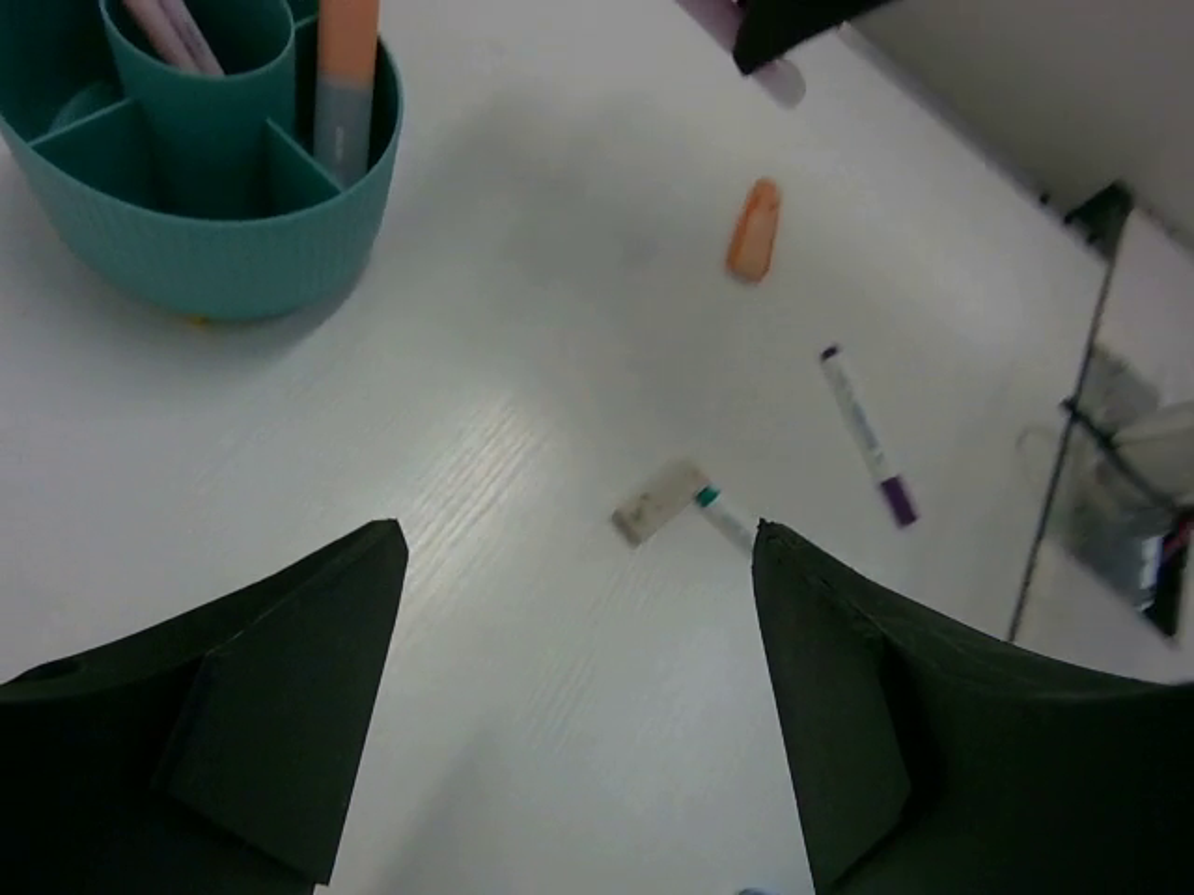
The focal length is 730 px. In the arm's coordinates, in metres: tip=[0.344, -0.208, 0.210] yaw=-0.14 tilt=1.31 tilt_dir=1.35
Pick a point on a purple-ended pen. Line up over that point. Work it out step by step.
Purple-ended pen: pixel (892, 489)
Spot straight below the gripper: (459, 670)
Offset right in the picture ≈ 0.259 m
Offset up in the picture ≈ 0.116 m
Picture right, in the arm's axes = (cos(yaw), sin(yaw)) = (cos(-0.14), sin(-0.14)) = (0.990, -0.140)
Picture up, in the arm's axes = (-sin(yaw), cos(yaw)) = (0.140, 0.990)
Move = offset right · picture right + offset up · picture up = 0.259 · (0.990, -0.140) + 0.116 · (0.140, 0.990) = (0.273, 0.079) m
Target = tip + move = (0.344, -0.208) + (0.273, 0.079) = (0.617, -0.129) m
Distance to move = √(0.273² + 0.079²) = 0.284 m
Already lined up (within 0.02 m)? 0.284 ≥ 0.02, so no
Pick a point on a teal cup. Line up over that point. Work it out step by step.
Teal cup: pixel (206, 120)
Spot straight below the gripper: (459, 670)
Offset right in the picture ≈ -0.120 m
Offset up in the picture ≈ 0.179 m
Picture right, in the arm's axes = (cos(yaw), sin(yaw)) = (cos(-0.14), sin(-0.14)) = (0.990, -0.140)
Picture up, in the arm's axes = (-sin(yaw), cos(yaw)) = (0.140, 0.990)
Move = offset right · picture right + offset up · picture up = -0.120 · (0.990, -0.140) + 0.179 · (0.140, 0.990) = (-0.094, 0.194) m
Target = tip + move = (0.344, -0.208) + (-0.094, 0.194) = (0.250, -0.014) m
Distance to move = √((-0.094)² + 0.194²) = 0.216 m
Already lined up (within 0.02 m)? 0.216 ≥ 0.02, so no
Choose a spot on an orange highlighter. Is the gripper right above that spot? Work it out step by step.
Orange highlighter: pixel (349, 120)
Spot straight below the gripper: (459, 670)
Offset right in the picture ≈ -0.074 m
Offset up in the picture ≈ 0.218 m
Picture right, in the arm's axes = (cos(yaw), sin(yaw)) = (cos(-0.14), sin(-0.14)) = (0.990, -0.140)
Picture up, in the arm's axes = (-sin(yaw), cos(yaw)) = (0.140, 0.990)
Move = offset right · picture right + offset up · picture up = -0.074 · (0.990, -0.140) + 0.218 · (0.140, 0.990) = (-0.043, 0.226) m
Target = tip + move = (0.344, -0.208) + (-0.043, 0.226) = (0.301, 0.018) m
Distance to move = √((-0.043)² + 0.226²) = 0.230 m
Lined up (within 0.02 m)? 0.230 ≥ 0.02, so no
